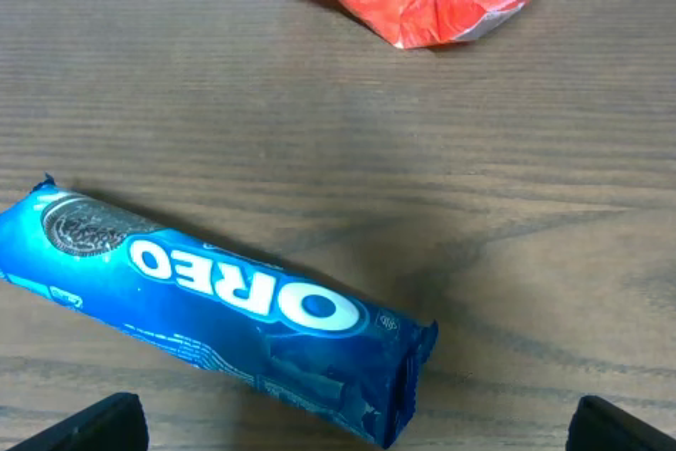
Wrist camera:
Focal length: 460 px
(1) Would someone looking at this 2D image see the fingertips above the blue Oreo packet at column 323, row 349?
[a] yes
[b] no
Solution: b
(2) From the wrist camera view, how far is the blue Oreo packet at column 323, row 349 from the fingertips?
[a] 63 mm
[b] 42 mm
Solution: a
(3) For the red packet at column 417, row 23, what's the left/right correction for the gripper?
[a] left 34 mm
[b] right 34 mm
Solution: b
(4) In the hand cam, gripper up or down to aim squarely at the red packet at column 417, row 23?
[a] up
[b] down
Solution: a
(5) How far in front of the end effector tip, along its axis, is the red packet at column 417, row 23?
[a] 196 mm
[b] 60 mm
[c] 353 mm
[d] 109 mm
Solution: a
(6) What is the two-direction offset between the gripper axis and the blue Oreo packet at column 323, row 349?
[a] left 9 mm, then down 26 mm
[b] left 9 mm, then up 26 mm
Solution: a
